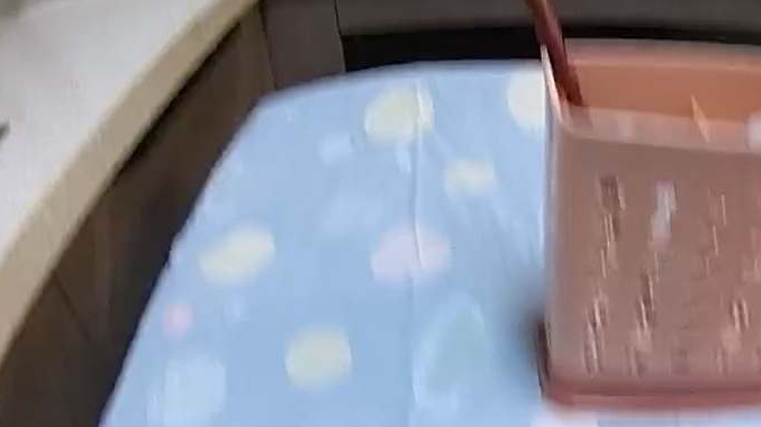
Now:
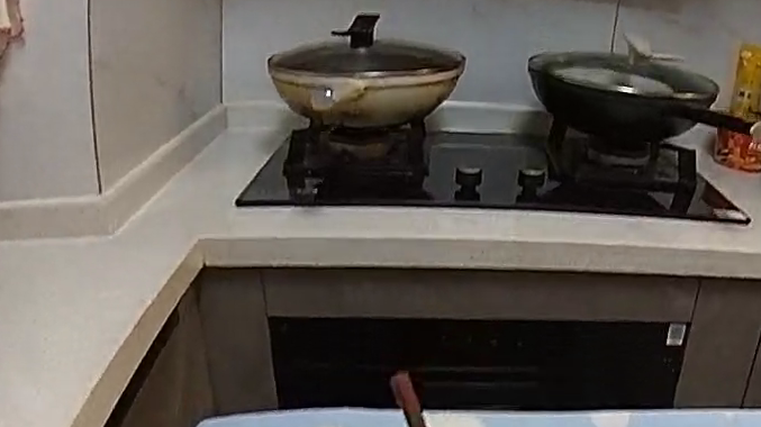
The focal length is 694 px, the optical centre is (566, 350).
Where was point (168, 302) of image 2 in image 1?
[226, 11]
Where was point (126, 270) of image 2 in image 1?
out of view
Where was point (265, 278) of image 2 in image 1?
out of view
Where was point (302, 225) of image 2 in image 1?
out of view
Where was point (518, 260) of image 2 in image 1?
out of view
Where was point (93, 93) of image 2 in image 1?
out of view
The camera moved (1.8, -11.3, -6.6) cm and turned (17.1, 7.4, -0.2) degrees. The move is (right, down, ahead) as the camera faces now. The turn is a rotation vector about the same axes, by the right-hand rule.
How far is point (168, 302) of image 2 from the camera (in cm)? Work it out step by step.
Same point in image 1: (226, 11)
Lens distortion: too large to triangulate
Estimated depth ≈ 67.2 cm
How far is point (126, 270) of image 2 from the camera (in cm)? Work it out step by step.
Same point in image 1: out of view, so can't triangulate
Estimated depth ≈ 67.9 cm
